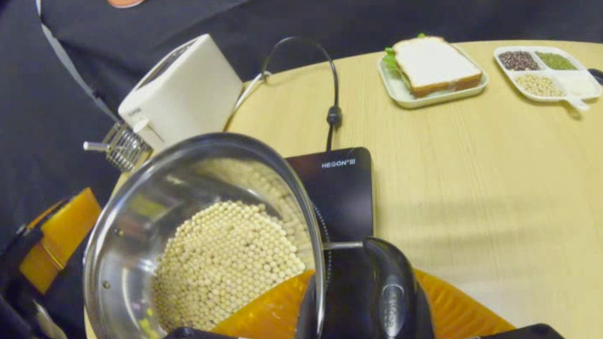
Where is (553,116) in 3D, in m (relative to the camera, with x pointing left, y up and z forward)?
(-0.323, 0.081, 0.237)

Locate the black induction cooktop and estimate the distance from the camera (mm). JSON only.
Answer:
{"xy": [343, 191], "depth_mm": 237}

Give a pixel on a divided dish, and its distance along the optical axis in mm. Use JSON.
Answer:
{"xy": [546, 72], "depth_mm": 261}

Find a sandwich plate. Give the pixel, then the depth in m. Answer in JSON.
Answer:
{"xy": [434, 68], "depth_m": 0.323}

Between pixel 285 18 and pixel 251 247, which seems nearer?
pixel 251 247

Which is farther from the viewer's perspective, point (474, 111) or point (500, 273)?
point (474, 111)

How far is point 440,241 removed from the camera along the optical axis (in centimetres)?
22.7

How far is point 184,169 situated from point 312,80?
0.328m

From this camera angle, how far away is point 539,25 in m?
0.378

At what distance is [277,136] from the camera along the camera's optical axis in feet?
1.368

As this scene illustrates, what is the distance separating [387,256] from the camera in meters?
0.123

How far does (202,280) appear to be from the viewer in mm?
224

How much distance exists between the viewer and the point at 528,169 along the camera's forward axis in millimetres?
222

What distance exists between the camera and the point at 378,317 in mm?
101

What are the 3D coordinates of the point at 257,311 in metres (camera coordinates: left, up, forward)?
(0.022, -0.069, 0.104)

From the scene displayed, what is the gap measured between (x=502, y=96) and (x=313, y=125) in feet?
0.930

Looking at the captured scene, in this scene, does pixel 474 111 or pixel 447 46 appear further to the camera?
pixel 447 46

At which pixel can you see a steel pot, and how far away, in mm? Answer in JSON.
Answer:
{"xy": [131, 237], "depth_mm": 256}

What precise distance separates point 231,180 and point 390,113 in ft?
0.786

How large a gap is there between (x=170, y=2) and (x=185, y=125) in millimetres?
397

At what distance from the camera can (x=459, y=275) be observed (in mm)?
197

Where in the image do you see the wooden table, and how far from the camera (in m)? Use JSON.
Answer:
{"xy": [533, 195], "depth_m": 0.203}

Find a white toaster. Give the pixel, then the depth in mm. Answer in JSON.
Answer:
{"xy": [182, 89], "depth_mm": 386}
